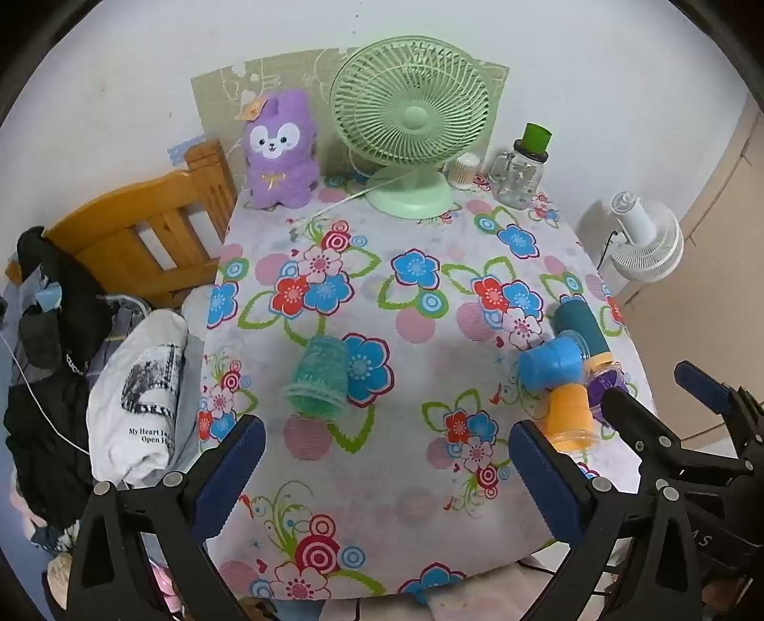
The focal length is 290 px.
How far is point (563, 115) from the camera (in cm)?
44.5
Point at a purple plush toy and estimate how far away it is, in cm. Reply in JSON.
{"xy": [282, 171], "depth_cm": 43.0}
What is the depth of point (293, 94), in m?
0.365
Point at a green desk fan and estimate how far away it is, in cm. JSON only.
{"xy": [412, 102], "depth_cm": 27.1}
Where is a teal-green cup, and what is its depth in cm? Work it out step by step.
Position in the image: (316, 391)
Opposite edges: (293, 375), (347, 378)
Size in pixels = sqrt((347 - 293)**2 + (378 - 375)**2) = 54 px
Physical size ~ 5.6 cm
Depth = focal length * physical size / size in pixels = 290 * 5.6 / 54 = 30.1 cm
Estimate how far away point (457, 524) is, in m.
0.276
